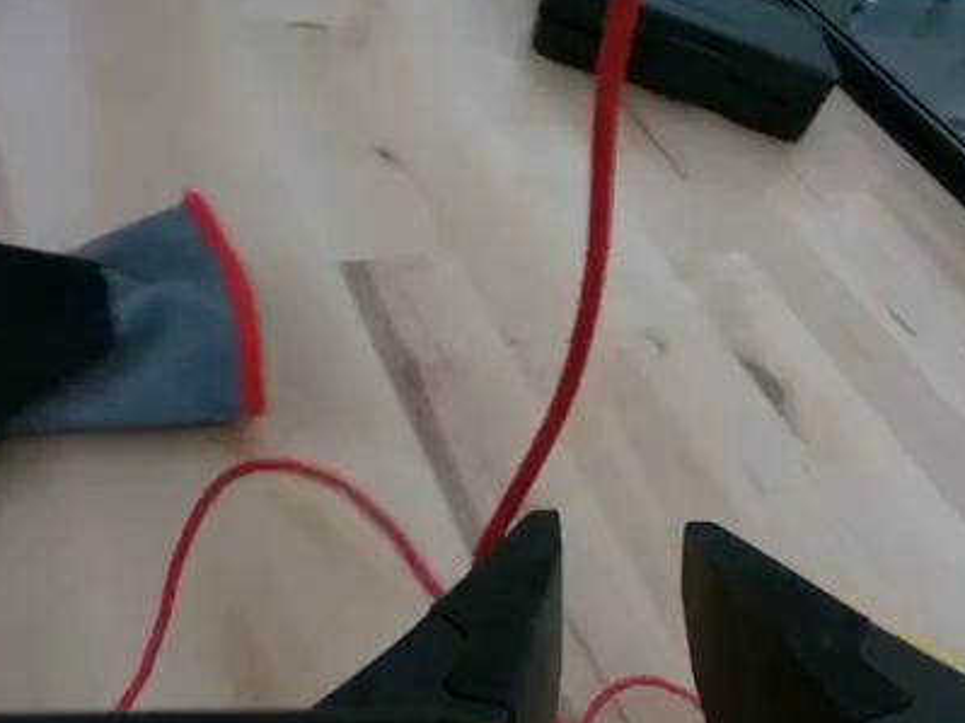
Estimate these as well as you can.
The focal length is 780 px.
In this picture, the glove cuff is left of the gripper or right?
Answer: left
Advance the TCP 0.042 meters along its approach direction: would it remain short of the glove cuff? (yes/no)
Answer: yes
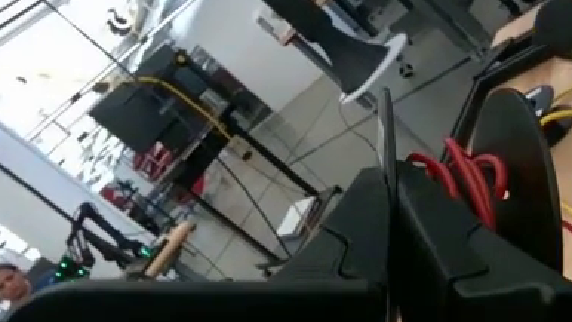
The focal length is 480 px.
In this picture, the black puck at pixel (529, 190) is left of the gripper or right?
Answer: right
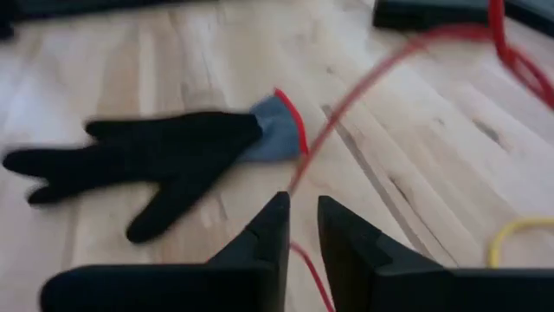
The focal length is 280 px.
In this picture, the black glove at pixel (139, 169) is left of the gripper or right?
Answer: left
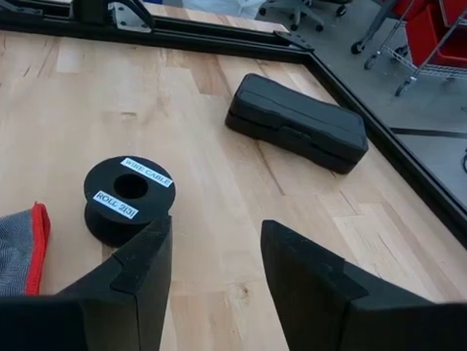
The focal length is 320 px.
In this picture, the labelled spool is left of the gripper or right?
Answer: left
